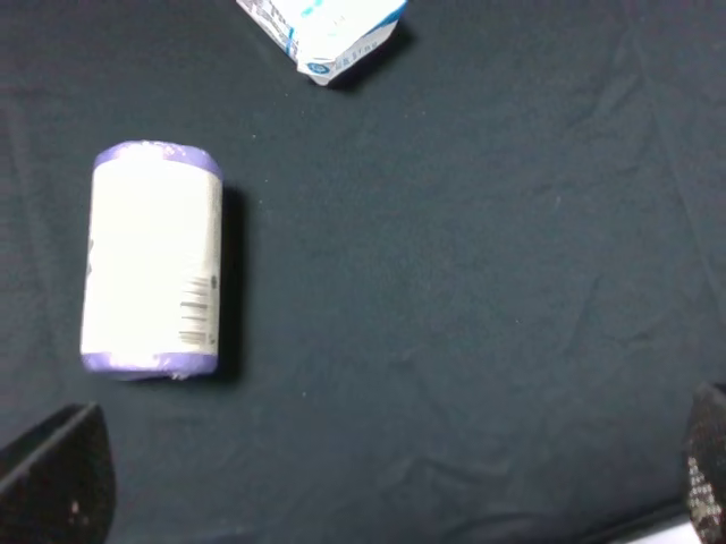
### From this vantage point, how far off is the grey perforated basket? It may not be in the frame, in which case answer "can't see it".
can't see it

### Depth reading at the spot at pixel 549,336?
Roughly 17.1 inches from the viewpoint.

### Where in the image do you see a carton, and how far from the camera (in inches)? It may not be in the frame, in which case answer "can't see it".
323,30, 15.4 inches

